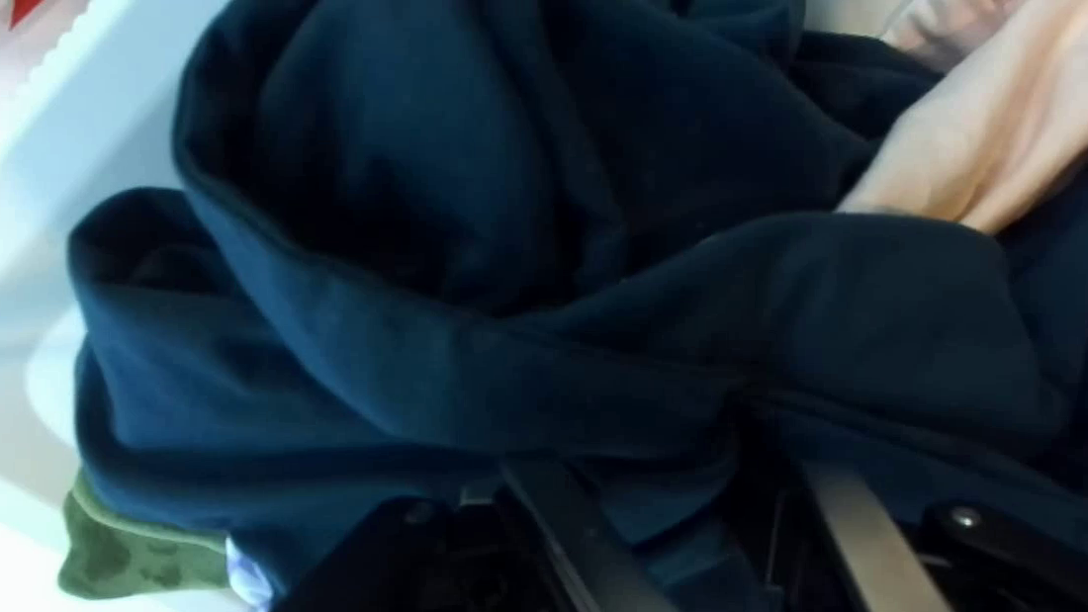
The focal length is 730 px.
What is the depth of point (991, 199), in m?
0.179
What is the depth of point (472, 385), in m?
0.116
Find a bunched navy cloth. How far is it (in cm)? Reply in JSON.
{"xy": [426, 365], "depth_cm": 11.5}
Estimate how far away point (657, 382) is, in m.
0.121
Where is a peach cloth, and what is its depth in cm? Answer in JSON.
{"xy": [981, 139], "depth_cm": 17.5}
